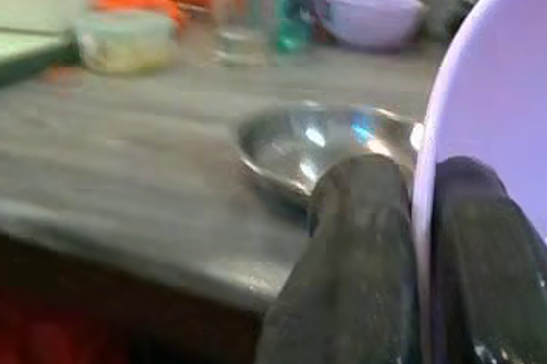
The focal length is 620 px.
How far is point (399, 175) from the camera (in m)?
0.085
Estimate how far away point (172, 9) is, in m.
0.750
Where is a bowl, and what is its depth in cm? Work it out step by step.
Position in the image: (369, 19)
Edges: (316, 11), (420, 24)
Size in the image = sqrt((420 - 316)^2 + (24 - 11)^2) = 105 px
Actual size: about 13.3 cm
Depth = focal length * actual size / size in the image = 620 * 13.3 / 105 = 78.5 cm
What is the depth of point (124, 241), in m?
0.330
